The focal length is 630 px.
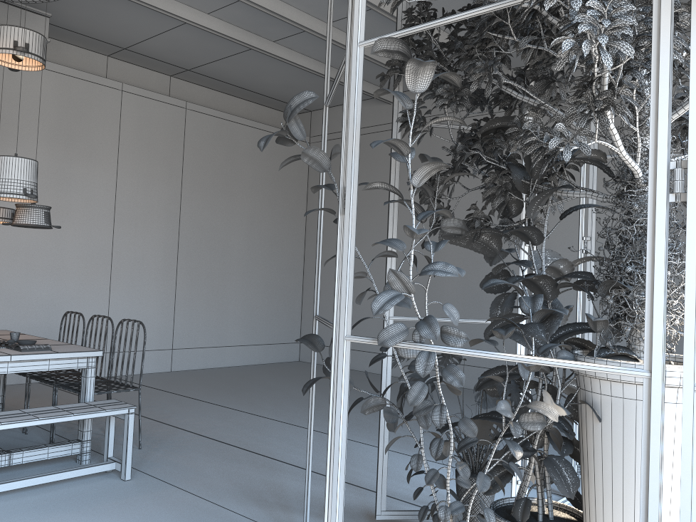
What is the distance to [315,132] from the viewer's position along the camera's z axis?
10870 millimetres

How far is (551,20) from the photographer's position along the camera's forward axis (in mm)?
2490

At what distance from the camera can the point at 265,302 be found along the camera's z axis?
10228 millimetres

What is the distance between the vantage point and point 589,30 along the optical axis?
1785 millimetres

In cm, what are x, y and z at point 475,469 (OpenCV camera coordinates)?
(68, 111, 337)

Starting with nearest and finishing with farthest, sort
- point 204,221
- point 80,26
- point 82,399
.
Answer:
1. point 82,399
2. point 80,26
3. point 204,221

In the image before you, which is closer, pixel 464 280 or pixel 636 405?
pixel 636 405

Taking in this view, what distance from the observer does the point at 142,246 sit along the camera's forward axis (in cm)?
857

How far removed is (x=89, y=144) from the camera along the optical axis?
799 cm

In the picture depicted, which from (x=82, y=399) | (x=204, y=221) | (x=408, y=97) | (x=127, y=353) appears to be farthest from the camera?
(x=204, y=221)

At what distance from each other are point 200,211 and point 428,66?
25.2ft

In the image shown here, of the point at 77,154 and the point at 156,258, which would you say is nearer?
the point at 77,154

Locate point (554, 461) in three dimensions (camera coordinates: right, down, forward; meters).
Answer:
(0.85, 0.82, 2.60)

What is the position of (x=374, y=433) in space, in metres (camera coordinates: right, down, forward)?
(0.24, 1.57, 5.75)

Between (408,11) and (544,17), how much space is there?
73 cm

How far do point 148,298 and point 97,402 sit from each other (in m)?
4.60

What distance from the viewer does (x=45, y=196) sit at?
7594 millimetres

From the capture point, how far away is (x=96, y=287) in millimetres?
8083

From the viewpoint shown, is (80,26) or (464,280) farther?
(464,280)

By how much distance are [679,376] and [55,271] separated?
284 inches

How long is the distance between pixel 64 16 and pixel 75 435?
494 cm

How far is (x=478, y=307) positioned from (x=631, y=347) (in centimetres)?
607

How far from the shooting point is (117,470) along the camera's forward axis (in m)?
4.14
